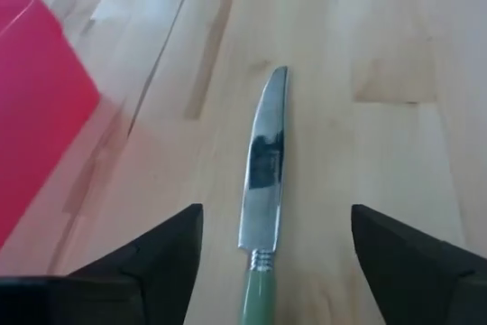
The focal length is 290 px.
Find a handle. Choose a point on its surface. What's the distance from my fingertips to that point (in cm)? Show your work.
Where the fingertips would meet: pixel (278, 216), depth ≈ 11.0 cm
Handle: pixel (258, 308), depth ≈ 11.8 cm
Forward = object depth − fingertip depth = 11.8 − 11.0 = 0.8 cm
Right of the fingertips ≈ -0.7 cm
Down from the fingertips ≈ 3.9 cm
Total distance = √(forward² + right² + down²) = √(0.8² + (-0.7)² + 3.9²) = 4.0 cm
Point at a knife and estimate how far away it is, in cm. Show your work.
Location: (263, 174)
Opposite edges: (244, 194), (281, 196)
Span in pixels = √((281 − 244)² + (196 − 194)²) = 37 px
True span ≈ 1.8 cm
Depth = focal length × true span ÷ span in pixels = 290 × 1.8 ÷ 37 = 14.1 cm
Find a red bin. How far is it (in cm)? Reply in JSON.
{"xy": [29, 94], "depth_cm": 15.0}
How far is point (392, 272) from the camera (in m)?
0.080
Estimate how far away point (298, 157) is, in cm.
15.2
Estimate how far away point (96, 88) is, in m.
0.197
